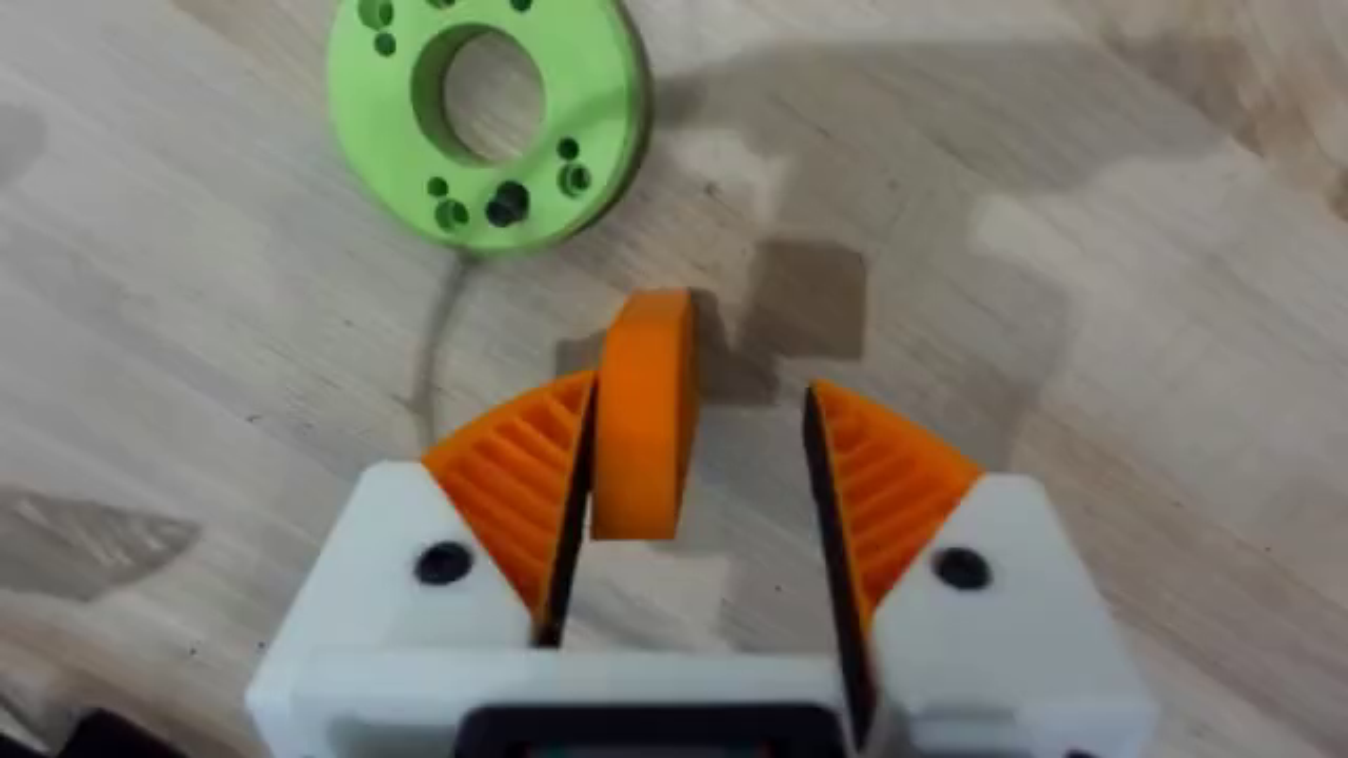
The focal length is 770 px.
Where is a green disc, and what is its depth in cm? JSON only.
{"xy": [489, 207], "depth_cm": 21.2}
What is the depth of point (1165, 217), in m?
0.23
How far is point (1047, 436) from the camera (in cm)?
24.9
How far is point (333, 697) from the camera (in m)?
0.12
